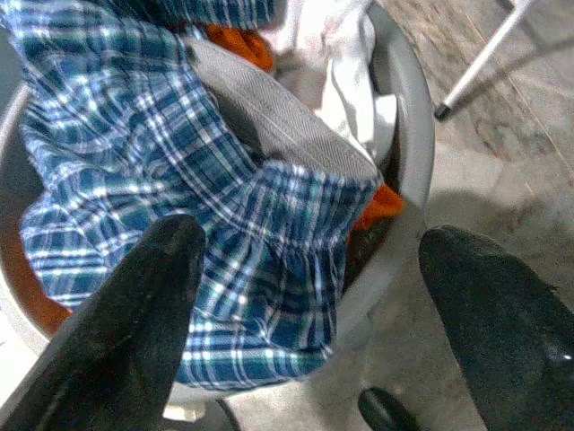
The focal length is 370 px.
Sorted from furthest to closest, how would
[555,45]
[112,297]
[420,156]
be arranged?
[555,45] → [420,156] → [112,297]

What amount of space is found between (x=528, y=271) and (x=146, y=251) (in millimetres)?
79

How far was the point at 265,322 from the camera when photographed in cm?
13.7

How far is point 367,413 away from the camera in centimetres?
69.5

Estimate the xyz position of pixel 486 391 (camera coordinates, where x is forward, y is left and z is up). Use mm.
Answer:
(74, -42, -37)

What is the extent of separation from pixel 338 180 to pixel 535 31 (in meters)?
1.026

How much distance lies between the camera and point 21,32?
159 millimetres

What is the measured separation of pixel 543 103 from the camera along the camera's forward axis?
2.649 ft

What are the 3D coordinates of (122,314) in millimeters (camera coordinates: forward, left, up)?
(61, 28, -17)

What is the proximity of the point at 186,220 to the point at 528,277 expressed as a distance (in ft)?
0.261

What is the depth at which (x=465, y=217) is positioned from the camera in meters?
0.768

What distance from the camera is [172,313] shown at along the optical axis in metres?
0.076

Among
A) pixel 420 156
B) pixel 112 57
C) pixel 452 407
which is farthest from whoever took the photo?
pixel 452 407

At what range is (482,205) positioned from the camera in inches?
30.28

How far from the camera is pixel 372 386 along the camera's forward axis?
713mm

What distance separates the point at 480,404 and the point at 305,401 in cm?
74.6

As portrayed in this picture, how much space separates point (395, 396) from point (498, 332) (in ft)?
2.415

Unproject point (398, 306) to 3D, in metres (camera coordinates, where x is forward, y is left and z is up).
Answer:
(0.743, -0.231, -0.191)

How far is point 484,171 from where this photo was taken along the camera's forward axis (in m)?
0.789

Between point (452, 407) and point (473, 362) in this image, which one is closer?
point (473, 362)

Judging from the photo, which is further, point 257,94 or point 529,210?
point 529,210

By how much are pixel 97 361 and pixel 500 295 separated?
0.071 metres

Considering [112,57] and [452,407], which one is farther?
[452,407]
